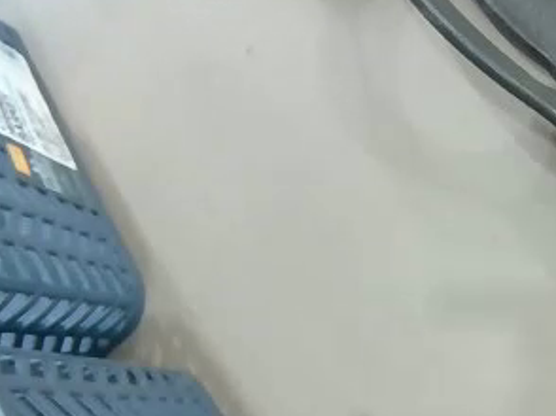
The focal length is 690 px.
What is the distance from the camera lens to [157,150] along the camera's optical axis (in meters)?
0.305

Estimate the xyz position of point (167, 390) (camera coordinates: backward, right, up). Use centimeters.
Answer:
(-24.4, -4.2, -6.5)

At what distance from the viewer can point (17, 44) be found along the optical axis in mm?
347

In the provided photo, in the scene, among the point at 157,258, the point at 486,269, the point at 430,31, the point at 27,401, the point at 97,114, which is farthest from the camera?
the point at 97,114

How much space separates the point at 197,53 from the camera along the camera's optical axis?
307 millimetres

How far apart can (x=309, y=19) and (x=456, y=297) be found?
0.437ft

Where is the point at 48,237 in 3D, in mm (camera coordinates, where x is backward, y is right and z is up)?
(-241, -84, -9)

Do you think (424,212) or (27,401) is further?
(424,212)

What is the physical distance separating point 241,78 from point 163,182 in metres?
0.056

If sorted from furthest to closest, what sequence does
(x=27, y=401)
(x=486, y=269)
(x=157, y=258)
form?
(x=157, y=258) > (x=486, y=269) > (x=27, y=401)

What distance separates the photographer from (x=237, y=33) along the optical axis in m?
0.301

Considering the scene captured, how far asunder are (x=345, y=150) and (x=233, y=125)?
0.052 m

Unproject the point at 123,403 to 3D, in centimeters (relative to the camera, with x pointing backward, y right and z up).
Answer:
(-21.1, -5.1, -6.1)

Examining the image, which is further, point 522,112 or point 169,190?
point 169,190

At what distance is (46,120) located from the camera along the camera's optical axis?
311mm

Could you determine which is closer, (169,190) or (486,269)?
(486,269)

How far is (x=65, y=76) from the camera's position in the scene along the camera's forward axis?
1.111ft

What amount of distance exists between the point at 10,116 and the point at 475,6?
0.640ft

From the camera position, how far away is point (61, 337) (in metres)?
0.244

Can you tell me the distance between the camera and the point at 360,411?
0.246 m

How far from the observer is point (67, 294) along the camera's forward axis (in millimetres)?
236

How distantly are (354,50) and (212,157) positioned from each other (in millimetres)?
74

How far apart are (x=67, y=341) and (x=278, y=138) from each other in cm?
11.6
